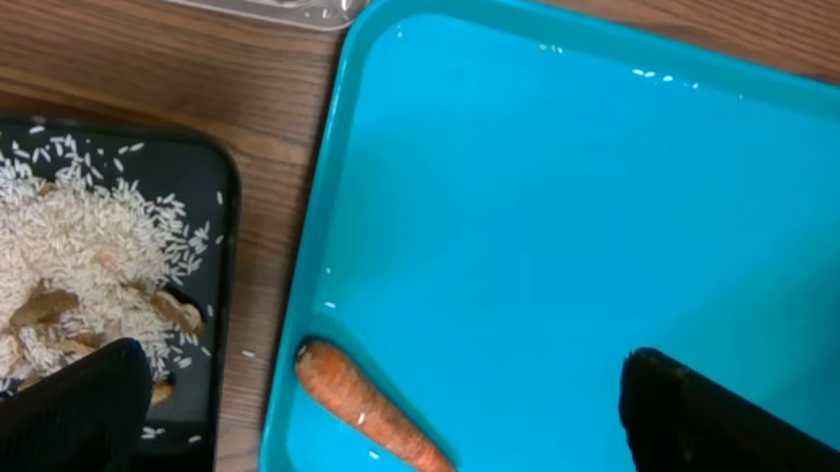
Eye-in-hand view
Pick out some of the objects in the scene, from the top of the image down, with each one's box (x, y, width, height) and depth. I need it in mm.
peanut: [151, 290, 53, 44]; 269 mm
peanut: [10, 290, 68, 39]; 244 mm
orange carrot: [295, 341, 159, 131]; 264 mm

